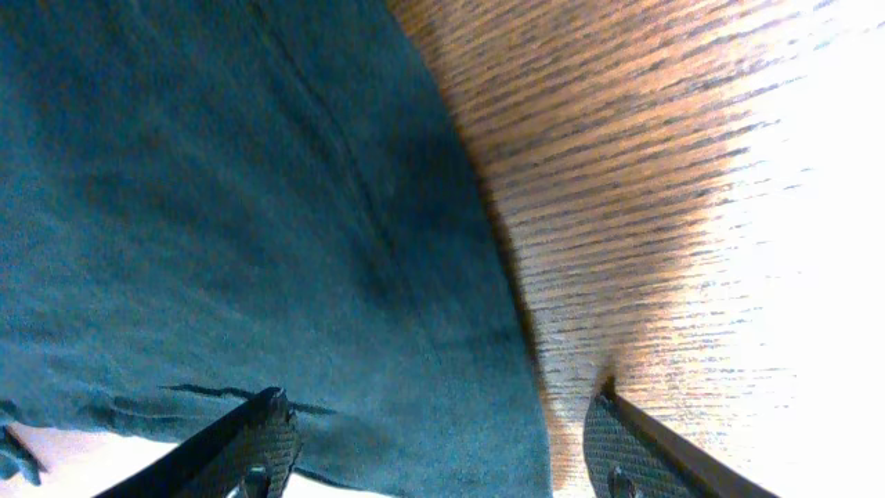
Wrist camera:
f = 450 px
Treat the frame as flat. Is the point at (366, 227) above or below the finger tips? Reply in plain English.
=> The point at (366, 227) appears above the finger tips in the frame.
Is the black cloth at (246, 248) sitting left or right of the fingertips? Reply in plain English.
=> Left, I think.
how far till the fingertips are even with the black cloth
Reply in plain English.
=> That'd be 2.4 centimeters.
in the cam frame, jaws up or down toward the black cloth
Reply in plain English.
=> The answer is up.
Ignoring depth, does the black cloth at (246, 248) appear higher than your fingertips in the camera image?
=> Yes.
